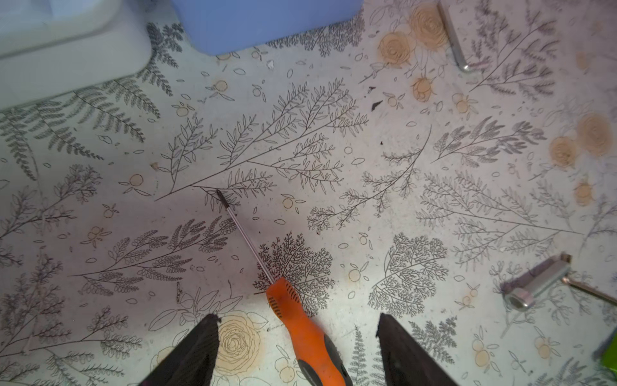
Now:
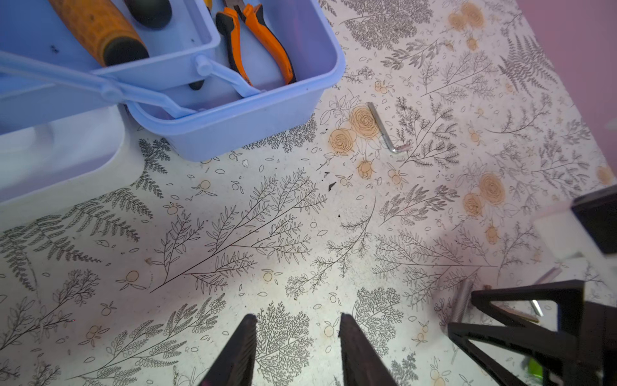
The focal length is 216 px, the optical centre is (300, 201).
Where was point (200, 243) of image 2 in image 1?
[212, 153]
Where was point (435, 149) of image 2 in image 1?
[523, 73]
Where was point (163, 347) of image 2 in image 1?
[167, 261]
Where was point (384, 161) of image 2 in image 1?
[450, 82]
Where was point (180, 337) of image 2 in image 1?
[185, 254]
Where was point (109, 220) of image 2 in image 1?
[112, 114]
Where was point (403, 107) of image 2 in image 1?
[485, 11]
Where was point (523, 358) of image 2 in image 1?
[596, 348]
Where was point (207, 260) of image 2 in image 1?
[218, 174]
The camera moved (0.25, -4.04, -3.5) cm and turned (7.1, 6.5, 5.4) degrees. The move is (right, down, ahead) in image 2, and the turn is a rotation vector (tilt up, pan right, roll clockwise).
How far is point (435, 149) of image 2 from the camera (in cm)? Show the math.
In image 1: (523, 73)
Lens distortion: small, but non-square pixels can throw off triangulation
Depth ≈ 26.7 cm
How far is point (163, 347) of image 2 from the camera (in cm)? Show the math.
In image 1: (167, 261)
Lens distortion: small, but non-square pixels can throw off triangulation
Depth ≈ 16.9 cm
